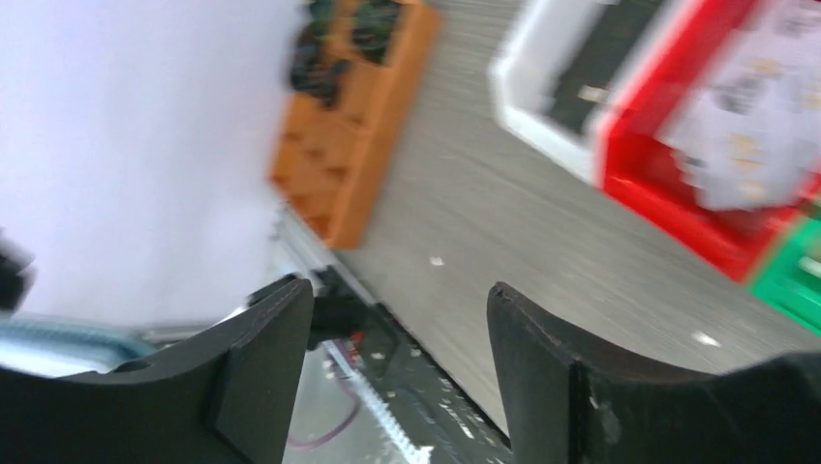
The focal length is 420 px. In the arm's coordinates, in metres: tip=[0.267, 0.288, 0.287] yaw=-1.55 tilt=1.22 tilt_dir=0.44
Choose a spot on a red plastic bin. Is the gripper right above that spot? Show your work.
Red plastic bin: at (728, 236)
Going straight down, the gripper lands at: (656, 297)
Error right in the image: about 0.059 m
Error up in the image: about 0.037 m
Image right, in the arm's axes = (cos(yaw), sin(yaw)) = (cos(-1.55), sin(-1.55)) = (0.021, -1.000)
Image up, in the arm's axes = (-sin(yaw), cos(yaw)) = (1.000, 0.021)
Move = error right * image right + error up * image up = 0.059 * (0.021, -1.000) + 0.037 * (1.000, 0.021) = (0.038, -0.058) m
Target = tip + move = (0.267, 0.288) + (0.038, -0.058) = (0.305, 0.230) m
Distance to move = sqrt(0.038^2 + (-0.058)^2) = 0.069 m
Lined up (within 0.02 m)? 0.069 >= 0.02, so no
